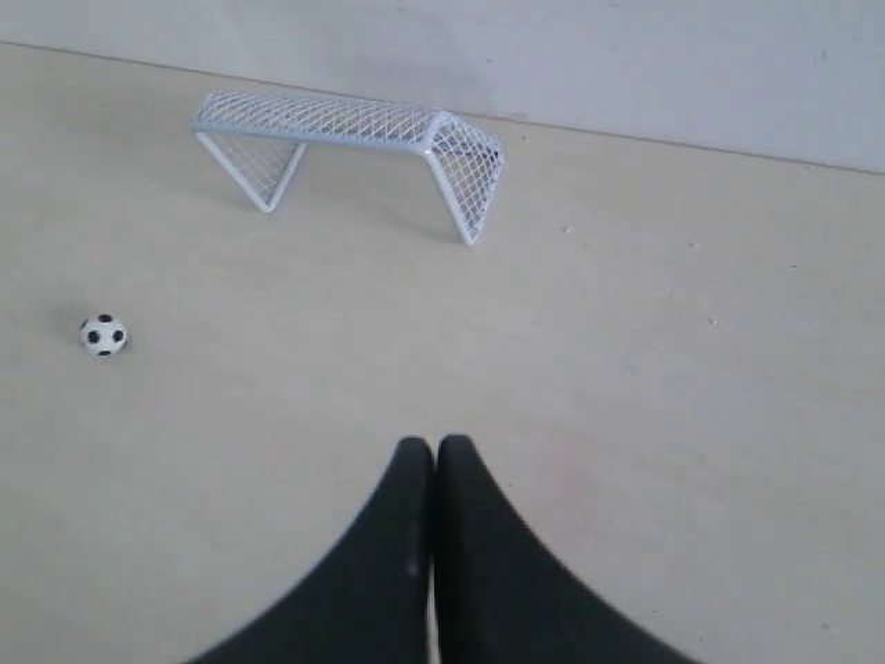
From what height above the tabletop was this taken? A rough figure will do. 18 inches
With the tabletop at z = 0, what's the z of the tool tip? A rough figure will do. 13 inches
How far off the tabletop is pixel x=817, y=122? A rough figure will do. 2 inches
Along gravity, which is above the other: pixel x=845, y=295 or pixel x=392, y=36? pixel x=392, y=36
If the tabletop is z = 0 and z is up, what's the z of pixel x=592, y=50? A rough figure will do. 4 inches
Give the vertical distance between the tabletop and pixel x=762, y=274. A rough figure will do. 0 inches
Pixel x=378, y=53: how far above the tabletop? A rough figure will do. 3 inches
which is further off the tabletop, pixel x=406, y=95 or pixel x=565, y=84 pixel x=565, y=84
